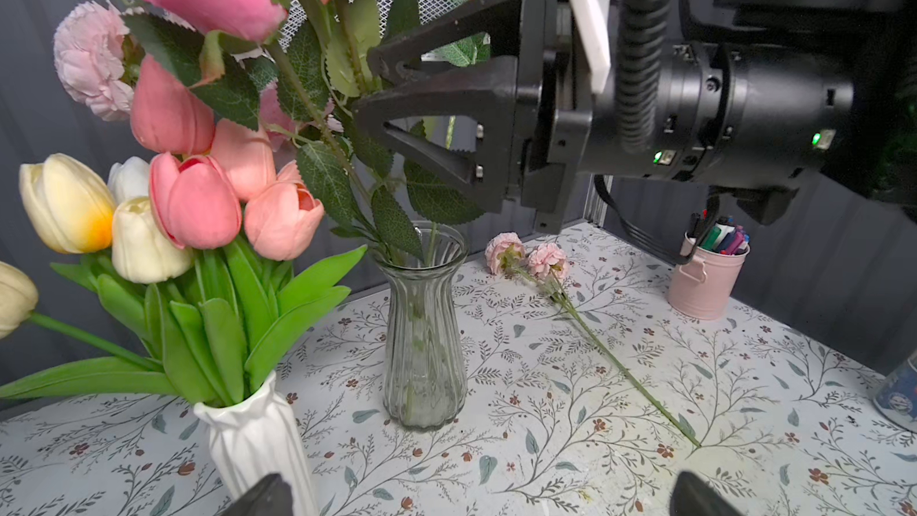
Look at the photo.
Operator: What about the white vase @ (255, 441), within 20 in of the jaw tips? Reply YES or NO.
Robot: YES.
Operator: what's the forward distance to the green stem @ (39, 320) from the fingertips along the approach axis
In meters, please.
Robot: 0.093 m.
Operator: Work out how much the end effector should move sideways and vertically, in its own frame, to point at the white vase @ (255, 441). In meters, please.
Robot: Left 0.156 m; down 0.136 m.
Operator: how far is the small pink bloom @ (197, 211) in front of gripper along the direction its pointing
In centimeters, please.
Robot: 11.3 cm.
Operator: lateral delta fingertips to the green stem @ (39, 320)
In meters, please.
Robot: Left 0.209 m.
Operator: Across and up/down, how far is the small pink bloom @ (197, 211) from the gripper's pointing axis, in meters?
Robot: Left 0.132 m; up 0.028 m.
